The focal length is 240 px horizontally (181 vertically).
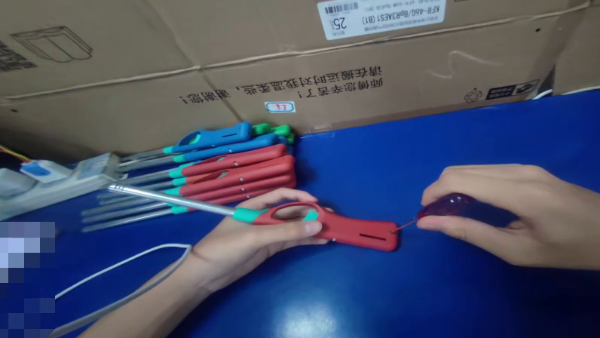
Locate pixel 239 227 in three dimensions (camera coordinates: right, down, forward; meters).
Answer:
(-0.049, 0.066, 0.236)

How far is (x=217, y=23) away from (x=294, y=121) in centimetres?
19.1

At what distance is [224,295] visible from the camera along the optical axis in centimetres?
25.9

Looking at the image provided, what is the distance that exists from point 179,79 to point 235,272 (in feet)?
1.028

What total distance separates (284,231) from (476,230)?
15.0 cm

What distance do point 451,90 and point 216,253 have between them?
1.344ft

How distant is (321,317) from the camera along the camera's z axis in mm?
238

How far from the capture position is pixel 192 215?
357 millimetres

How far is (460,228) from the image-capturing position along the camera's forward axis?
0.450ft

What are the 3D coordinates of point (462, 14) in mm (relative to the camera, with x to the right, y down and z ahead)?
(188, -242, 228)

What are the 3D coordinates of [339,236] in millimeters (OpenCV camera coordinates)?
(39, 83, 235)

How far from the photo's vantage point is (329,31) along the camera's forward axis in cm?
26.5

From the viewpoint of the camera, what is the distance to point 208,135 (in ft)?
1.279

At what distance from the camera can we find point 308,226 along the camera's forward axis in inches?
8.94

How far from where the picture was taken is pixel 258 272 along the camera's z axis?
10.23 inches

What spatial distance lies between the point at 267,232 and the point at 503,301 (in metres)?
0.232

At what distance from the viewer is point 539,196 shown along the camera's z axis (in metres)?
0.097
